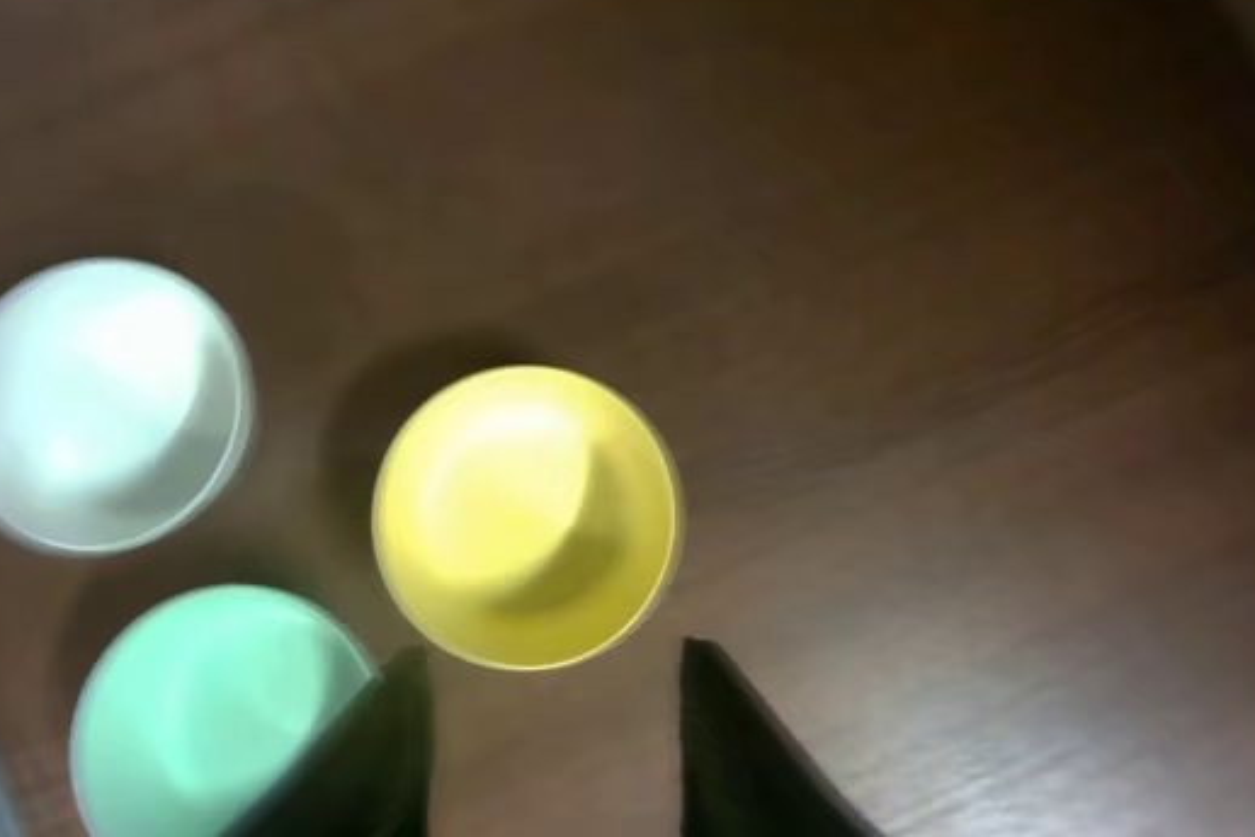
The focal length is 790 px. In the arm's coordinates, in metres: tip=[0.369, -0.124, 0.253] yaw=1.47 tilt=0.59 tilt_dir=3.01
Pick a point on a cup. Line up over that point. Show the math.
Cup: at (234, 668)
Going straight down, the gripper lands at: (525, 571)
Error right in the image: about -0.127 m
Error up in the image: about -0.042 m
Image right, in the arm's axes = (cos(yaw), sin(yaw)) = (cos(1.47), sin(1.47)) = (0.101, 0.995)
Image up, in the arm's axes = (-sin(yaw), cos(yaw)) = (-0.995, 0.101)
Move = error right * image right + error up * image up = -0.127 * (0.101, 0.995) + (-0.042) * (-0.995, 0.101) = (0.029, -0.131) m
Goal = tip + move = (0.369, -0.124) + (0.029, -0.131) = (0.398, -0.255) m
Length of the move = sqrt(0.029^2 + (-0.131)^2) = 0.134 m
Lined up before the move (within 0.02 m)? 0.134 >= 0.02, so no
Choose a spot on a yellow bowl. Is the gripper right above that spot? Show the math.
Yellow bowl: at (525, 505)
Going straight down, the gripper lands at: (525, 571)
Error right in the image: about 0.000 m
Error up in the image: about 0.030 m
Image right, in the arm's axes = (cos(yaw), sin(yaw)) = (cos(1.47), sin(1.47)) = (0.101, 0.995)
Image up, in the arm's axes = (-sin(yaw), cos(yaw)) = (-0.995, 0.101)
Move = error right * image right + error up * image up = 0.000 * (0.101, 0.995) + 0.030 * (-0.995, 0.101) = (-0.030, 0.003) m
Goal = tip + move = (0.369, -0.124) + (-0.030, 0.003) = (0.339, -0.121) m
Length of the move = sqrt((-0.030)^2 + 0.003^2) = 0.030 m
Lined up (within 0.02 m)? 0.030 >= 0.02, so no
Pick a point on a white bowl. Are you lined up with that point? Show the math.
White bowl: at (98, 391)
Going straight down, the gripper lands at: (525, 571)
Error right in the image: about -0.196 m
Error up in the image: about 0.080 m
Image right, in the arm's axes = (cos(yaw), sin(yaw)) = (cos(1.47), sin(1.47)) = (0.101, 0.995)
Image up, in the arm's axes = (-sin(yaw), cos(yaw)) = (-0.995, 0.101)
Move = error right * image right + error up * image up = -0.196 * (0.101, 0.995) + 0.080 * (-0.995, 0.101) = (-0.099, -0.187) m
Goal = tip + move = (0.369, -0.124) + (-0.099, -0.187) = (0.270, -0.311) m
Length of the move = sqrt((-0.099)^2 + (-0.187)^2) = 0.212 m
Lined up (within 0.02 m)? 0.212 >= 0.02, so no
